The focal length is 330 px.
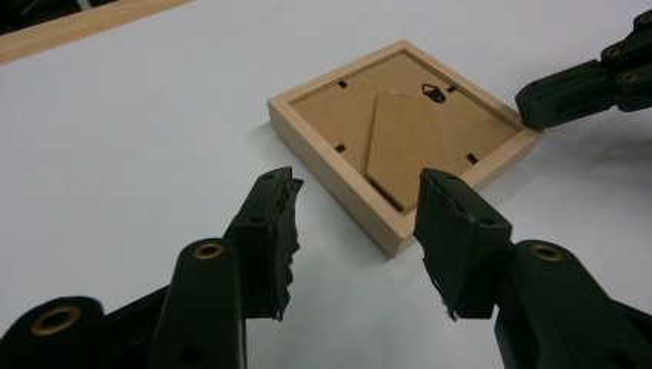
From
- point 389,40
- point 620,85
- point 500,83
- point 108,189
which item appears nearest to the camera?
point 620,85

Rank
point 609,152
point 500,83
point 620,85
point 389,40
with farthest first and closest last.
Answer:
point 389,40 > point 500,83 > point 609,152 > point 620,85

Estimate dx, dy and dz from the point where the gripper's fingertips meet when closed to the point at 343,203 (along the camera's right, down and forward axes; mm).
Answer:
(0, 3, 79)

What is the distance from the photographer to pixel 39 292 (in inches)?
6.64

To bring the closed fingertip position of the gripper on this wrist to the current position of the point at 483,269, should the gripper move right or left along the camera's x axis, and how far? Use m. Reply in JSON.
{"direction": "right", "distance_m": 0.025}

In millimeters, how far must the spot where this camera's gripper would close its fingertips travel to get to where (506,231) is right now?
53

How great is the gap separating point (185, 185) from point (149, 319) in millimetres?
156

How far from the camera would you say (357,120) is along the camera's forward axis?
0.205 metres

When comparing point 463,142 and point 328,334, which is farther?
point 463,142

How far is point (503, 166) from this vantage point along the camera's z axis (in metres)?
0.192

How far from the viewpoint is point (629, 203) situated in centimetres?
20.4

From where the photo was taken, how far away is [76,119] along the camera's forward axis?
241 mm

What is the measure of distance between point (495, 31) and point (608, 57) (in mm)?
167

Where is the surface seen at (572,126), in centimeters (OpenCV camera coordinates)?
(18.1, -4.3, 24.2)

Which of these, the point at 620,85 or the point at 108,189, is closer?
the point at 620,85

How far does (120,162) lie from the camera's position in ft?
0.717

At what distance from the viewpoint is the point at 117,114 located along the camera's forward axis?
0.244 m

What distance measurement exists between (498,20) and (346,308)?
31.8 centimetres

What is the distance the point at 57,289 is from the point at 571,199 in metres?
0.295

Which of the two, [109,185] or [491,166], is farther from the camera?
[109,185]

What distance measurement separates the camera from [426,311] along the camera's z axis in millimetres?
165

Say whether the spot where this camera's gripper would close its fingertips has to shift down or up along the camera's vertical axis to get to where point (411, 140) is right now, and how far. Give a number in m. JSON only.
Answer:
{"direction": "up", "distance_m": 0.033}

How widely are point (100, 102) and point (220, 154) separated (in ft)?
0.372

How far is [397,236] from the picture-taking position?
15.8cm

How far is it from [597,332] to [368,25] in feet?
1.054

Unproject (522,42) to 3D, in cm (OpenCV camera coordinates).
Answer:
(18.1, -13.2, 30.5)

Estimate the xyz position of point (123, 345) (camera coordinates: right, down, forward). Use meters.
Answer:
(-0.037, 0.029, 0.061)
